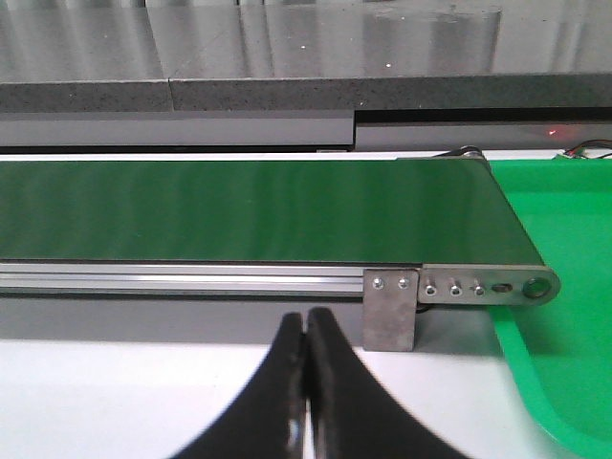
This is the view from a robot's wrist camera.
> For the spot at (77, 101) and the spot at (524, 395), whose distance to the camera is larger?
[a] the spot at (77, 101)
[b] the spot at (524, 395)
a
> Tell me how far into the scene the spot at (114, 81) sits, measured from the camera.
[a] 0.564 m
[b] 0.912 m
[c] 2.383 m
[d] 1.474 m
a
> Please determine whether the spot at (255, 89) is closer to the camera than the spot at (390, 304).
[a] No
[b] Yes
a
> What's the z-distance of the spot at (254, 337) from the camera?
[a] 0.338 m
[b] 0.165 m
a
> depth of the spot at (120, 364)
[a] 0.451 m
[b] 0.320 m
b
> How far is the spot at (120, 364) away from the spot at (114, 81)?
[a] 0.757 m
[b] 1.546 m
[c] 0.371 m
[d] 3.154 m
c
